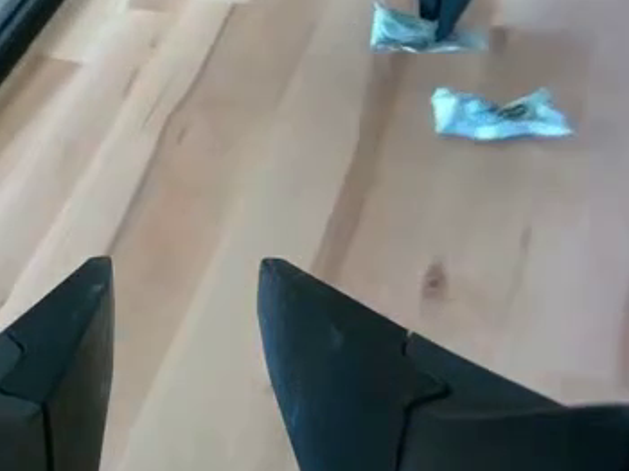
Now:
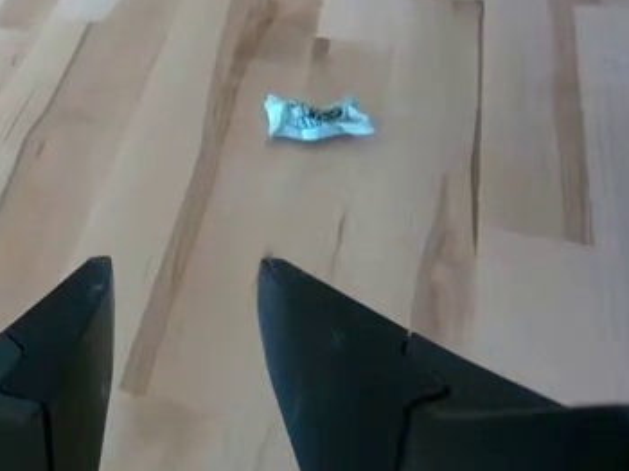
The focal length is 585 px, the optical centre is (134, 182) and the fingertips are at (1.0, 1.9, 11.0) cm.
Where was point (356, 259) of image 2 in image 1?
[546, 276]
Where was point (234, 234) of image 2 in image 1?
[395, 238]
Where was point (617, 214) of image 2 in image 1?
out of view
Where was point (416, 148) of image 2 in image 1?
[626, 153]
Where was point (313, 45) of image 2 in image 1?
[491, 35]
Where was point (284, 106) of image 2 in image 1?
[457, 101]
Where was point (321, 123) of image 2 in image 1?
[502, 121]
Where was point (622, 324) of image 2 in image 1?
out of view
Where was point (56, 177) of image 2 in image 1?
[199, 163]
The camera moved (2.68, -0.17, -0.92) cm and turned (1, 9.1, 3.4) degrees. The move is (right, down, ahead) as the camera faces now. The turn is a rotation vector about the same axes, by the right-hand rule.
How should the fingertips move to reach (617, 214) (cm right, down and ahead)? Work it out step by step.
Match in image 1: out of view, so can't triangulate
Depth by eye ≈ 24.5 cm
Right of the camera ≈ 20.5 cm
Down from the camera ≈ 1.4 cm
From the fingertips = (right, down, depth) - fingertips = (20.5, 1.4, 24.5) - (1.0, 1.9, 11.0) = (19.5, -0.5, 13.5) cm
Between the fingers? no
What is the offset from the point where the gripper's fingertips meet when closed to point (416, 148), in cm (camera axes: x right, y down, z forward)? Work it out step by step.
Match in image 1: (626, 153)
Lens distortion: small
Corrected for the turn = (626, 153) rotated by (-1, -9.1, -3.4) degrees = (483, 142)
Shift in x = 483 - 416 = 67 px
Pixels from centre = 483 - 134 = 349 px
Depth = (focal length * move right - pixels from centre * move ahead) / shift = (585 * 2.68 - 349 * (-0.92)) / 67 = (1567.8 - (-321.08)) / 67 = 1888.88 / 67 = 28.2 cm
Right of the camera = (x - centre x) * depth / focal length = (416 - 134) * 28.2 / 585 = 13.6 cm
Down from the camera = (y - centre y) * depth / focal length = (148 - 182) * 28.2 / 585 = -1.6 cm
From the fingertips = (right, down, depth) - fingertips = (13.6, -1.6, 28.2) - (1.0, 1.9, 11.0) = (12.6, -3.5, 17.2) cm
Between the fingers? no
